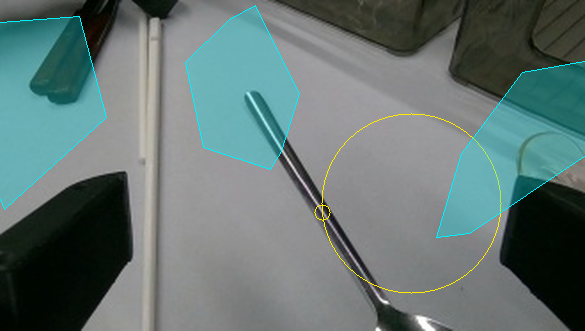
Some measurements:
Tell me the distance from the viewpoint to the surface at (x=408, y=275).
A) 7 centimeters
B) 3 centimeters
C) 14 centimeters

C

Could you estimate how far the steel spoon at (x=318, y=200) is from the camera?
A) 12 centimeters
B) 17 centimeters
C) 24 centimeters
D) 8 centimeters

B

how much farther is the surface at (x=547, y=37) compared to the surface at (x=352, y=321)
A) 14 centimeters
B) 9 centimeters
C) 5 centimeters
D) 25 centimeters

B

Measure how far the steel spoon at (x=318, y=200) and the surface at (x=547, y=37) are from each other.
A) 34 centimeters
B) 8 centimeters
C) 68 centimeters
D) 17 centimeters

D

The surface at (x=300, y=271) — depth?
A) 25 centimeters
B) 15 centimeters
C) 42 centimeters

B

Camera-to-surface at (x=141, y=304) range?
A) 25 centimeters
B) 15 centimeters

B

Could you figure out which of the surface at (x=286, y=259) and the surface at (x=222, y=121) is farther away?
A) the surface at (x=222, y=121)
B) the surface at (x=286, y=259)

A

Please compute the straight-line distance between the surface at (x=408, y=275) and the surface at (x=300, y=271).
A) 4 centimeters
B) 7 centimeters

A

